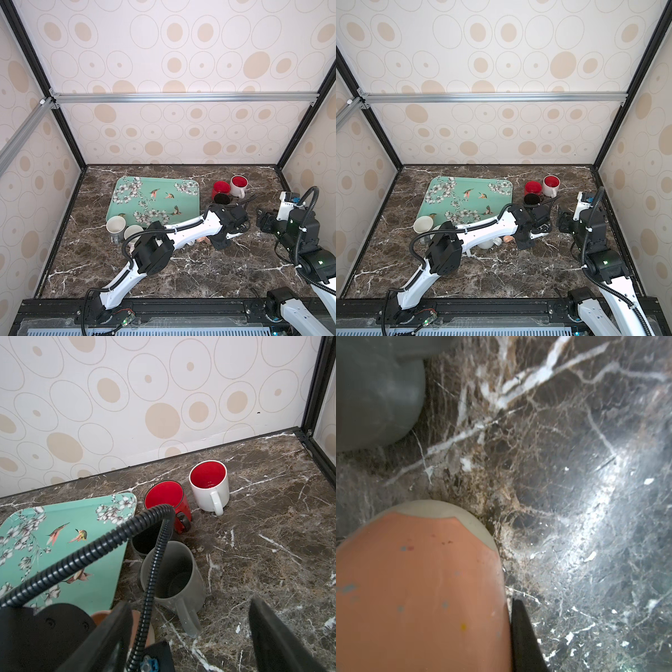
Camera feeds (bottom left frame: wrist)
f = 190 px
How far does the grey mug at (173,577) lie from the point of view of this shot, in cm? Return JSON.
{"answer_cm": 35.6}
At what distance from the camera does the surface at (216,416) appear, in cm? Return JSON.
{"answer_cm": 54.3}
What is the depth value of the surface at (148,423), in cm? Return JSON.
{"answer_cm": 57.8}
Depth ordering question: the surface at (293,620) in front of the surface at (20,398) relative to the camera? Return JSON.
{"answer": true}
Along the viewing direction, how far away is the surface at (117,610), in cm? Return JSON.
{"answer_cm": 8.6}
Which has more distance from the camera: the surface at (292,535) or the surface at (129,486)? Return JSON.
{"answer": "surface at (129,486)"}
